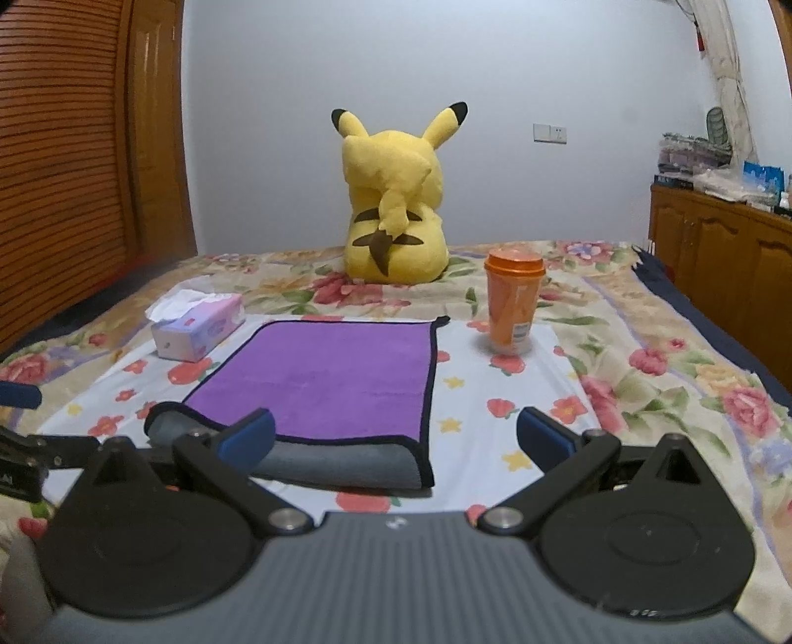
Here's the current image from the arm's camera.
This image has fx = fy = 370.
[request] Pulling a string tight with the yellow plush toy as the anchor and the orange cup as the far end, which way does it stretch in the image, left or right?
[reply] right
[request] If you rotated the image a full 360 degrees, which side of the yellow plush toy would the orange cup be on, left or right?
[reply] right
[request] Flicking between left and right images of a stereo camera here, which would appear to jump less: the orange cup or the yellow plush toy?
[reply] the yellow plush toy
[request] If the yellow plush toy were perfectly sharp in this shot, would any blur on the orange cup come from it being behind the focus or in front of the focus?
[reply] in front of the focus
